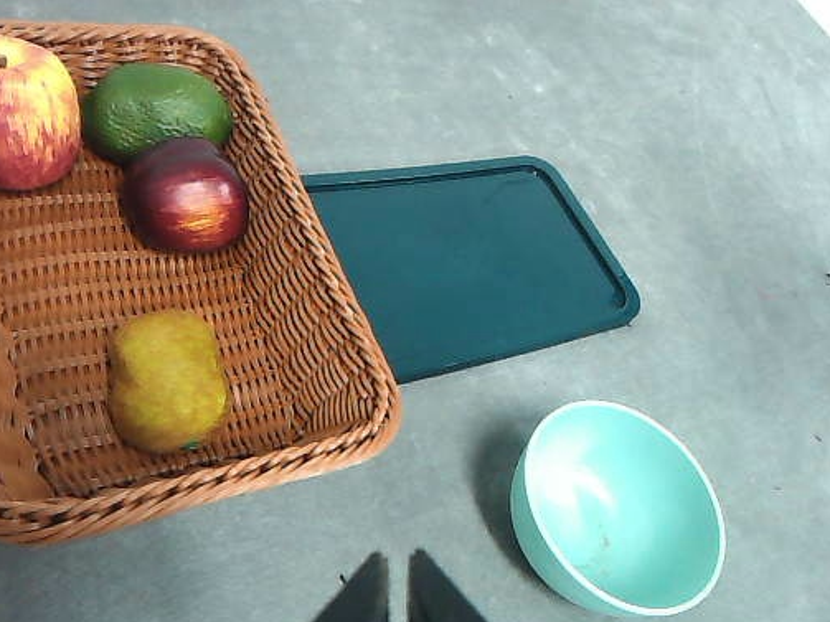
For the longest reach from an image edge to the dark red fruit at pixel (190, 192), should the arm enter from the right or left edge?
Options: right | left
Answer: right
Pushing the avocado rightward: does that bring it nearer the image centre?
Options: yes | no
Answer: yes
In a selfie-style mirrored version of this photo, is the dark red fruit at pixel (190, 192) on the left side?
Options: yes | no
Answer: no
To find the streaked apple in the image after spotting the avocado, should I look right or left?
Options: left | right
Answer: left
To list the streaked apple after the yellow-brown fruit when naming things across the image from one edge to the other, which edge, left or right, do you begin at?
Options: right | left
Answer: right
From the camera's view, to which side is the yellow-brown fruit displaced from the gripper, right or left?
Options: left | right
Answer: left
